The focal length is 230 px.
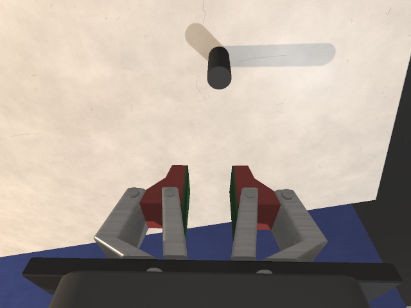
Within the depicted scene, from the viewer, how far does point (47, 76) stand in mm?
282

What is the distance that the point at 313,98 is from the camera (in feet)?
0.95

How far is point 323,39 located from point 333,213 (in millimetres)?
501

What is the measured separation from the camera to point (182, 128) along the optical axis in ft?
1.08

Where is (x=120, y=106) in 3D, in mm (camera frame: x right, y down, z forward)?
(-115, -65, 308)

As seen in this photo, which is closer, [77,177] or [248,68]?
[248,68]

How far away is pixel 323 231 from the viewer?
0.58 m

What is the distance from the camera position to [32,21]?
0.794ft

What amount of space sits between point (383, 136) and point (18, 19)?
476 mm

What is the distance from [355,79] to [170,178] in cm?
27.8

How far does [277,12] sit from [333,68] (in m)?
0.09

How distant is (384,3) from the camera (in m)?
0.22

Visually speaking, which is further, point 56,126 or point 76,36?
point 56,126

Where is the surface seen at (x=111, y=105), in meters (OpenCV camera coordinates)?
(-0.127, -0.066, 0.308)

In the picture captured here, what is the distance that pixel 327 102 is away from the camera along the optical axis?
0.29 metres

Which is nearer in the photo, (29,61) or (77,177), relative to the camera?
(29,61)

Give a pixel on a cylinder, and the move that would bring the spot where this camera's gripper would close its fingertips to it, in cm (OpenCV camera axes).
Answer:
(219, 68), offset (1.1, -9.2, 9.6)

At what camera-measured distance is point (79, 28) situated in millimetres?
245
